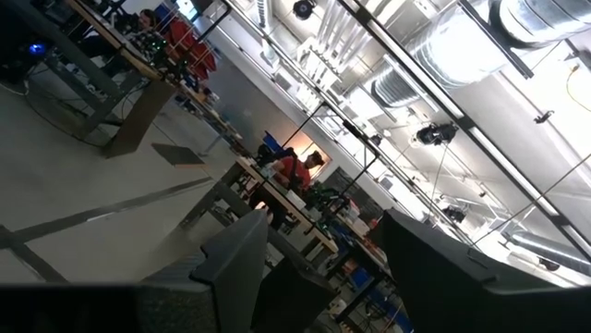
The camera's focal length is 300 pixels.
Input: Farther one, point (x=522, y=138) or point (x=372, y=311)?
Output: point (x=372, y=311)
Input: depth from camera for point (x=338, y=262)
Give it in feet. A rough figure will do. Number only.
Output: 11
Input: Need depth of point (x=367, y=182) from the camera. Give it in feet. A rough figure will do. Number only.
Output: 15
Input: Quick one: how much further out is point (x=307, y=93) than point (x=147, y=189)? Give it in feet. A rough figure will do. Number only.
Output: 7
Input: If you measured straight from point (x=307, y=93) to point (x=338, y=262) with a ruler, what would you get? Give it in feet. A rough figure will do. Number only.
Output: 10
